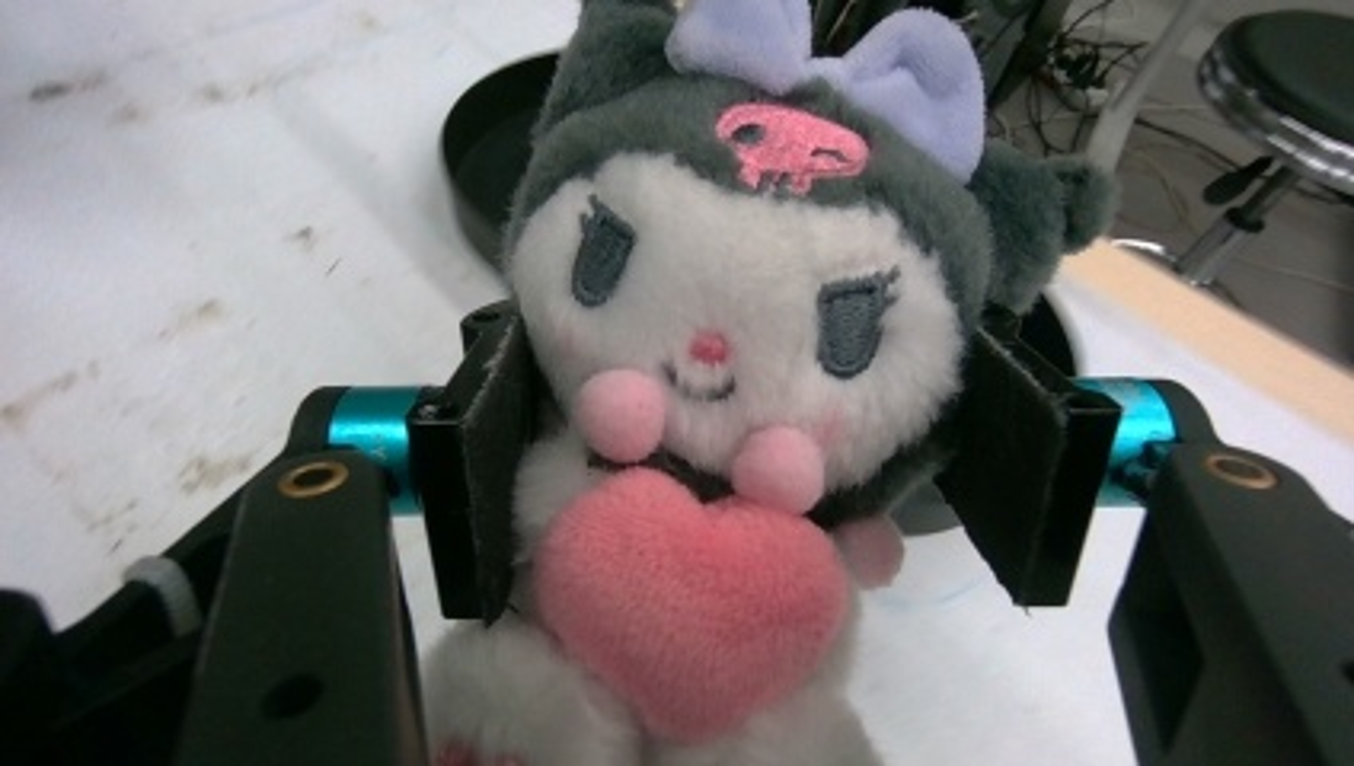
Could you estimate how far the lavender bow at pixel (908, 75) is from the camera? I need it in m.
The distance from the camera to the lavender bow at pixel (908, 75) is 0.098 m.
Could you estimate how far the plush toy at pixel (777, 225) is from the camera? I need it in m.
The distance from the camera to the plush toy at pixel (777, 225) is 0.086 m.
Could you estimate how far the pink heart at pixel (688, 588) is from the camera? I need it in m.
The distance from the camera to the pink heart at pixel (688, 588) is 0.078 m.
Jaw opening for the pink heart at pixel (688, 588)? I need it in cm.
The pink heart at pixel (688, 588) is roughly 3.3 cm across.
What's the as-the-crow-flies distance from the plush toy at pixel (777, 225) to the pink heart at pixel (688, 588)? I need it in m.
The straight-line distance between the plush toy at pixel (777, 225) and the pink heart at pixel (688, 588) is 0.045 m.
